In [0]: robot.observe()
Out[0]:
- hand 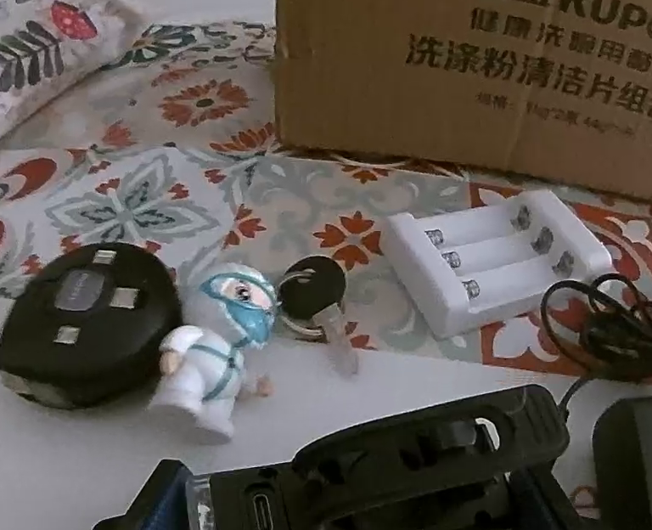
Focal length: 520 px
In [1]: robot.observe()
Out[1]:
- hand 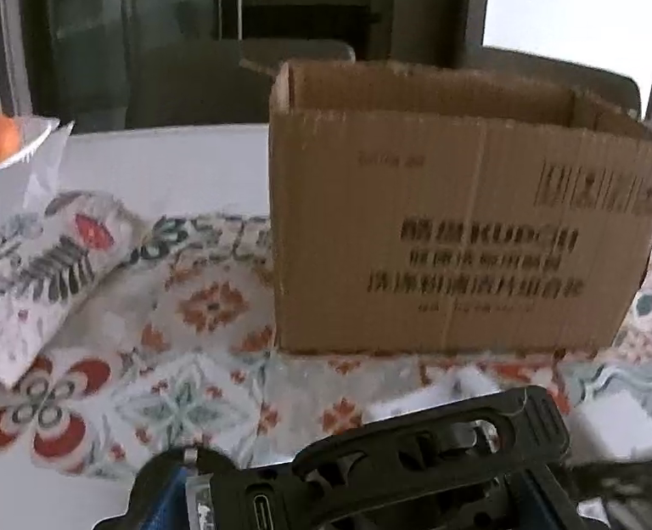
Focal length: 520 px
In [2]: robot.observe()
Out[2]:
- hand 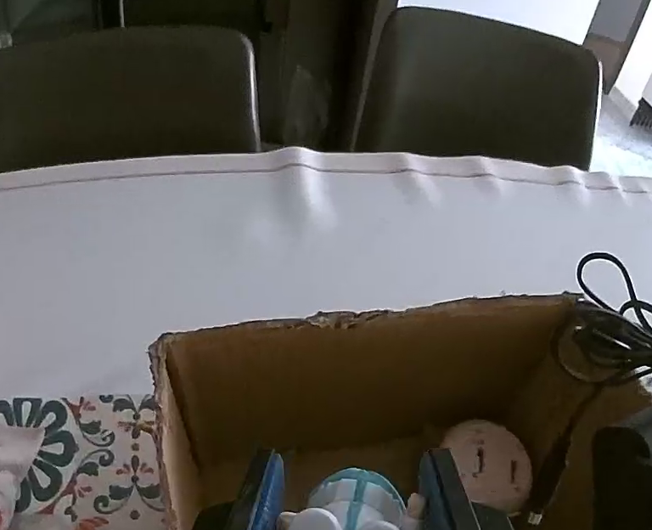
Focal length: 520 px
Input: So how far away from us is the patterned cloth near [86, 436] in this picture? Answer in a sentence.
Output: From the viewpoint of this photo, the patterned cloth near [86, 436] is 0.335 meters away.
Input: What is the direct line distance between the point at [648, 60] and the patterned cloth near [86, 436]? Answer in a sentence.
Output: Going straight from the point at [648, 60] to the patterned cloth near [86, 436] covers 3.043 meters.
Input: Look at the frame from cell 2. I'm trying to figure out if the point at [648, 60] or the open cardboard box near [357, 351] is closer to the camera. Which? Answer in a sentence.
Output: From the camera's viewpoint, the closer of the point at [648, 60] and the open cardboard box near [357, 351] is the open cardboard box near [357, 351].
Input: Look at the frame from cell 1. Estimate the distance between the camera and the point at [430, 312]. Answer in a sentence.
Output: Relative to the camera, the point at [430, 312] sits at a depth of 0.292 meters.
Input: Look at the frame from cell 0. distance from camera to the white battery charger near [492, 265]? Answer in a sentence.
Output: From where the picture was taken, the white battery charger near [492, 265] is about 0.176 meters away.
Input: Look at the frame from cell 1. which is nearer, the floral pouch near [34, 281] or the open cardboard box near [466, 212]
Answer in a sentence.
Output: In the comparison between the floral pouch near [34, 281] and the open cardboard box near [466, 212], the closer to the camera is the open cardboard box.
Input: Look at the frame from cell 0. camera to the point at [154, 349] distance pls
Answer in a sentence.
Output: The point at [154, 349] has a depth from the camera of 0.132 meters.
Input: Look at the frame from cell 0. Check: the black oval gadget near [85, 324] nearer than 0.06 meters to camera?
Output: no
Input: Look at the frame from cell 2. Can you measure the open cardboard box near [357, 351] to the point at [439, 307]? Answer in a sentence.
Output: The 3D distance between the open cardboard box near [357, 351] and the point at [439, 307] comes to 0.045 meters.
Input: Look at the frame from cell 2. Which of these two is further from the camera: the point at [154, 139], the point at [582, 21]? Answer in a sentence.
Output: As for the point at [154, 139] and the point at [582, 21], the farther away is the point at [582, 21].
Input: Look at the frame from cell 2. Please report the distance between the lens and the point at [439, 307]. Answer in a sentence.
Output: The z-distance from the camera to the point at [439, 307] is 0.250 meters.
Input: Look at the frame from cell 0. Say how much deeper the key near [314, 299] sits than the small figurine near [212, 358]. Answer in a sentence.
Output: Compared with the small figurine near [212, 358], the key near [314, 299] is farther from the lens by 0.035 meters.
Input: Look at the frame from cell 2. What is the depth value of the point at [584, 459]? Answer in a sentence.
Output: From the lens, the point at [584, 459] is about 0.272 meters away.
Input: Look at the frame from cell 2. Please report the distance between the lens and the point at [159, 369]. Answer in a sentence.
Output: Seen from the camera, the point at [159, 369] lies at a depth of 0.211 meters.
